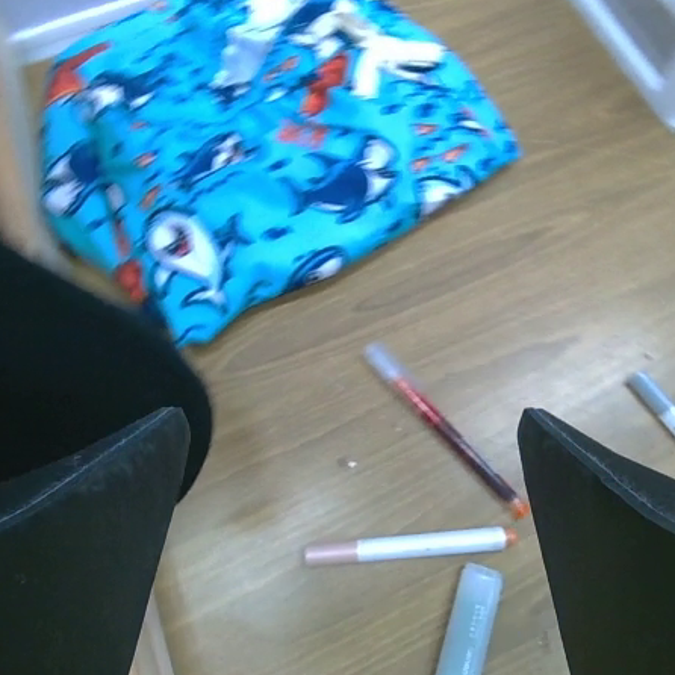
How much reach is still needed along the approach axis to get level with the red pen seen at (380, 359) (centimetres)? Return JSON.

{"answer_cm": 15.9}

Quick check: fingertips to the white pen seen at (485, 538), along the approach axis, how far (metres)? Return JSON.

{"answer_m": 0.055}

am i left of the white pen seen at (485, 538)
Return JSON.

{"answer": true}

